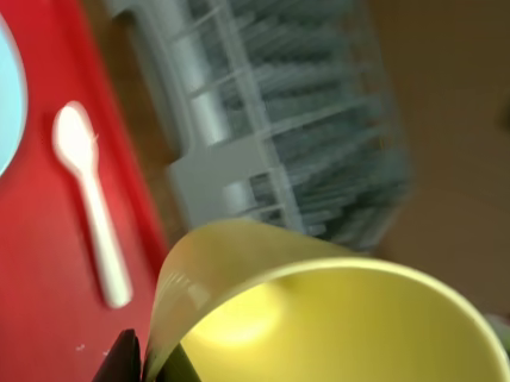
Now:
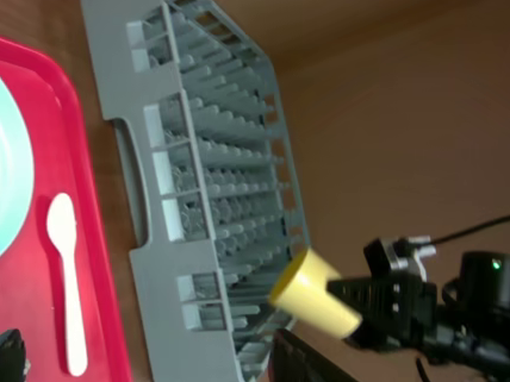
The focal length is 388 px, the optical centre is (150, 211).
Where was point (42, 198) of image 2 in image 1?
[43, 113]
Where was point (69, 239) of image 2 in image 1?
[87, 157]
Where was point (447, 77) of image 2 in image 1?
out of view
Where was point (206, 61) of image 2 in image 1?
out of view
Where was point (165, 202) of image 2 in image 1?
[196, 100]
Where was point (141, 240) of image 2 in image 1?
[176, 150]
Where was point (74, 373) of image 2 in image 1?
[114, 305]
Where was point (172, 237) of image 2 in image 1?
[213, 140]
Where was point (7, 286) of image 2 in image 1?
[18, 217]
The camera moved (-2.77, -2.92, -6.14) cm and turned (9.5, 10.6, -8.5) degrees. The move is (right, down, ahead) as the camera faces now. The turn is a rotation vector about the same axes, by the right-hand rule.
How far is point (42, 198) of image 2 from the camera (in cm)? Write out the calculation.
Match in image 1: (43, 113)
Lens distortion: small
With the camera's turn undone = (43, 113) rotated by (-9.5, -10.6, 8.5) degrees = (-22, 154)
Disparity in x = -22 - 42 = -64 px
Pixels from centre = -22 - 150 = -172 px
Depth = (focal length · move right - pixels from centre · move ahead) / disparity = (388 · (-2.77) - (-172) · (-6.14)) / (-64) = (-1074.76 - 1056.08) / (-64) = -2130.84 / (-64) = 33.3 cm
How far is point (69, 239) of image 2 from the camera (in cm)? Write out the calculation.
Match in image 1: (87, 157)
Lens distortion: small
With the camera's turn undone = (87, 157) rotated by (-9.5, -10.6, 8.5) degrees = (16, 206)
Disparity in x = 16 - 69 = -53 px
Pixels from centre = 16 - 150 = -134 px
Depth = (focal length · move right - pixels from centre · move ahead) / disparity = (388 · (-2.77) - (-134) · (-6.14)) / (-53) = (-1074.76 - 822.76) / (-53) = -1897.52 / (-53) = 35.8 cm
